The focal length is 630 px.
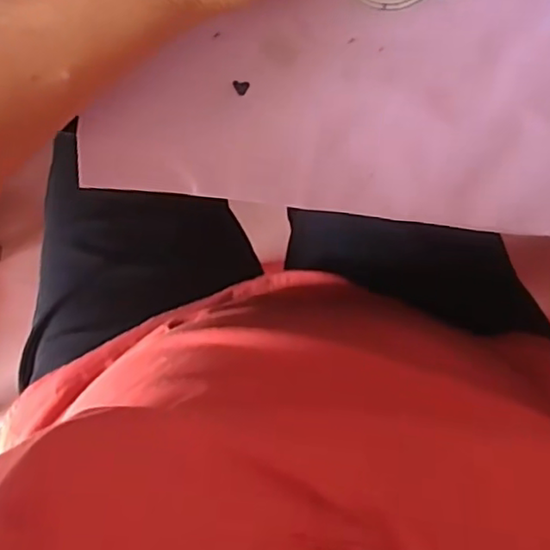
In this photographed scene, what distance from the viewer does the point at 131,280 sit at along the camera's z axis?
0.495m

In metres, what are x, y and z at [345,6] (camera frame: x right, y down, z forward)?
(0.034, -0.130, 0.284)

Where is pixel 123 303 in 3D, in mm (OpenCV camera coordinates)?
(-118, 18, 499)

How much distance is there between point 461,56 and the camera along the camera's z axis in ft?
0.905

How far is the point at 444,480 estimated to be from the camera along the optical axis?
0.247 meters

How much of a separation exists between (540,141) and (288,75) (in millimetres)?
119

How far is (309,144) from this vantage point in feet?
0.955

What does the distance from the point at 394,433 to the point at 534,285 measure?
3.121ft

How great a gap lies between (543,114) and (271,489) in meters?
0.194

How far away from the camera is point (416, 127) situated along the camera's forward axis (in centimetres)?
27.7

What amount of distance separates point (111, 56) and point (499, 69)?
0.171 metres

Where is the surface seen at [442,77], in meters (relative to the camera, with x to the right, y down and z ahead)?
(0.077, -0.092, 0.276)

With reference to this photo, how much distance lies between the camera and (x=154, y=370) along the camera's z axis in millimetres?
350

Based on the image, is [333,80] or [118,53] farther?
[333,80]

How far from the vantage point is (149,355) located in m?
0.367

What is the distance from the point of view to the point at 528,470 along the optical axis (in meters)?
0.255

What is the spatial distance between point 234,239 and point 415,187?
29.3 centimetres

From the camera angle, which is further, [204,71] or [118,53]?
[204,71]

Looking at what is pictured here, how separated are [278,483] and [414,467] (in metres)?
0.052

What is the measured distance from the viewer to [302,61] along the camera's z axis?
288 mm
